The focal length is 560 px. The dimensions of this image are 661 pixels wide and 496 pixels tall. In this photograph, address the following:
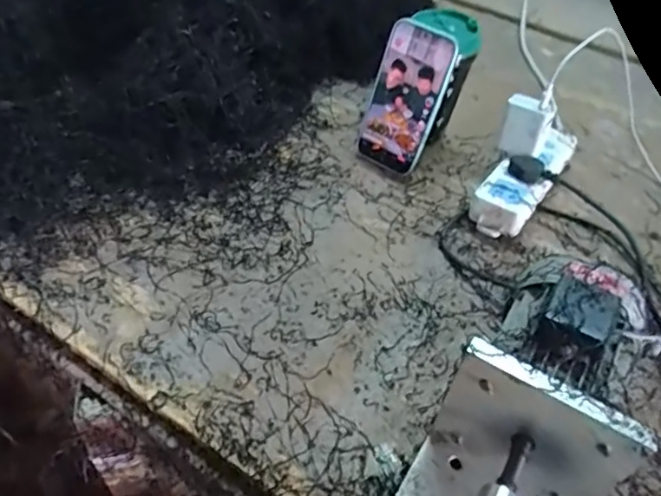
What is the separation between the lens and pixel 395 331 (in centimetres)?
49.8

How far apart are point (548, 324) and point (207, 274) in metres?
0.30

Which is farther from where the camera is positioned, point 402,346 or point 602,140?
point 602,140

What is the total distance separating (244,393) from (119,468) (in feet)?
0.50

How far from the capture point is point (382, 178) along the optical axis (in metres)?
0.64

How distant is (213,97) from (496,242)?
1.167ft

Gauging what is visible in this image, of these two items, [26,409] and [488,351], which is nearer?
[488,351]

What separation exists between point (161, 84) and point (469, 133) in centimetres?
38.5

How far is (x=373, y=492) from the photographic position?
0.40m

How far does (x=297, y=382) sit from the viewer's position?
45.4 cm

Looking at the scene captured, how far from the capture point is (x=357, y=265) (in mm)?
550

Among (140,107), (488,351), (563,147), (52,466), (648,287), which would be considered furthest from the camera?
(52,466)

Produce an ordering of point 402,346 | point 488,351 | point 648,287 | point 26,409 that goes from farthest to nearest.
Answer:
point 26,409 > point 648,287 > point 402,346 > point 488,351

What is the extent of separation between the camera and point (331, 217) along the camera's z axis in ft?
1.95

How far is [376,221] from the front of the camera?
0.59 m

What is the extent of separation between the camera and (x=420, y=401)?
452 mm

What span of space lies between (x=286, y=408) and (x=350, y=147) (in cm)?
35.0

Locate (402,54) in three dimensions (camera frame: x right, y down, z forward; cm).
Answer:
(7.8, -21.0, 60.3)

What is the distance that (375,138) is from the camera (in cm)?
65.3

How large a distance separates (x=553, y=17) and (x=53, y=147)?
81.0cm

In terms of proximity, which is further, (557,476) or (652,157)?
(652,157)

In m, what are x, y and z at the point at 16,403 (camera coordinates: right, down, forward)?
(-0.701, 0.348, 1.243)

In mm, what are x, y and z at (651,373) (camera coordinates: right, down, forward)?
(278, 108, 480)
